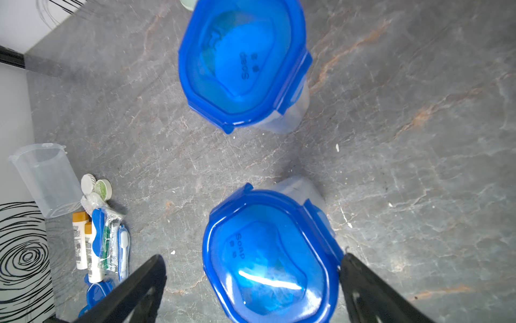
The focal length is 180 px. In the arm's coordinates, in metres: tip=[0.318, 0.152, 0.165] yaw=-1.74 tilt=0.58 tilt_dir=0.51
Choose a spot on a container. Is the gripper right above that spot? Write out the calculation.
Container: at (273, 253)
Where the gripper would land: (261, 253)
Error right in the image ~ 0.007 m
Error up in the image ~ 0.001 m
Image right, in the arm's axes = (cos(yaw), sin(yaw)) = (cos(-1.74), sin(-1.74)) = (-0.168, -0.986)
Image up, in the arm's axes = (-sin(yaw), cos(yaw)) = (0.986, -0.168)
Move = error right * image right + error up * image up = 0.007 * (-0.168, -0.986) + 0.001 * (0.986, -0.168) = (0.000, -0.007) m
Target = tip + move = (0.318, 0.152) + (0.000, -0.007) = (0.318, 0.145) m
Length of the move = sqrt(0.000**2 + (-0.007)**2) = 0.007 m
Lined up (within 0.02 m)? 0.007 < 0.02, so yes
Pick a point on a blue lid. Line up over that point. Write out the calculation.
Blue lid: at (246, 58)
Where the gripper would land: (261, 253)
Error right in the image ~ -0.010 m
Error up in the image ~ 0.107 m
Image right, in the arm's axes = (cos(yaw), sin(yaw)) = (cos(-1.74), sin(-1.74)) = (-0.168, -0.986)
Image up, in the arm's axes = (-sin(yaw), cos(yaw)) = (0.986, -0.168)
Move = error right * image right + error up * image up = -0.010 * (-0.168, -0.986) + 0.107 * (0.986, -0.168) = (0.107, -0.008) m
Target = tip + move = (0.318, 0.152) + (0.107, -0.008) = (0.425, 0.144) m
Length of the move = sqrt(0.107**2 + (-0.008)**2) = 0.107 m
Already lined up (within 0.02 m)? 0.107 >= 0.02, so no
